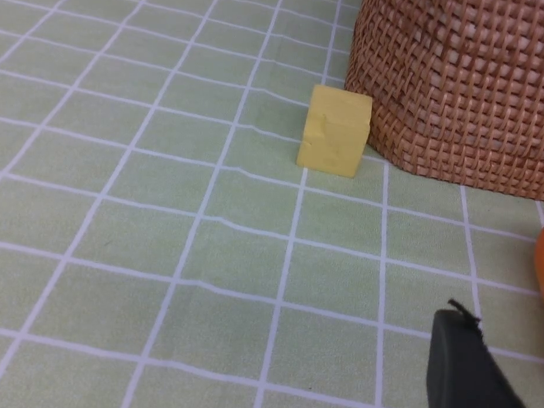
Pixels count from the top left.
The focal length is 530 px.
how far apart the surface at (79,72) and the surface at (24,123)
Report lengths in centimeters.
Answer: Roughly 5.8 centimeters in a straight line.
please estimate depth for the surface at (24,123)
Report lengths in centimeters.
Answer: 30.8 centimeters or so.
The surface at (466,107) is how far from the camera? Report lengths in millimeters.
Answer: It's about 283 millimeters away.
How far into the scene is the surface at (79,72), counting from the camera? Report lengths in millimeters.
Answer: Roughly 348 millimeters.
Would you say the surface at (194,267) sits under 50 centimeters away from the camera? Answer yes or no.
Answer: Yes
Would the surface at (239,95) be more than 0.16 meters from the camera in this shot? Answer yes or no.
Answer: Yes
